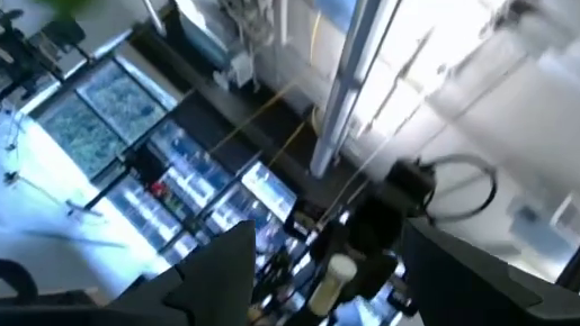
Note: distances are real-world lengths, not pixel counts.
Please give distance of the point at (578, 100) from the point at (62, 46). 4.217 meters
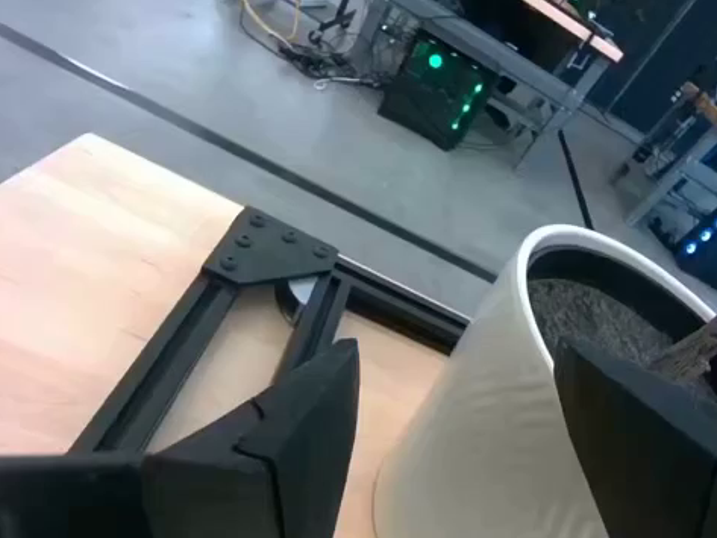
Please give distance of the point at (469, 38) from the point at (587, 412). 2.688 meters
